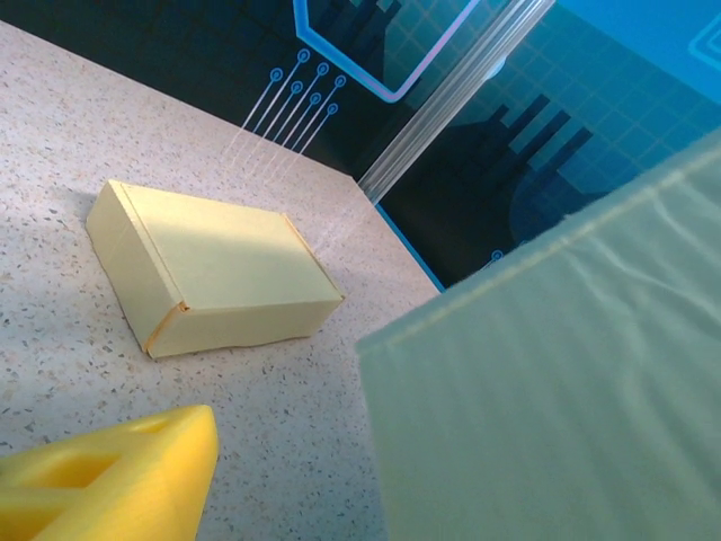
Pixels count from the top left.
the box near (208, 275) approach depth from the fingertips (metres) = 0.159
hand lateral shift for the box near (208, 275) (metres) = left: 0.093
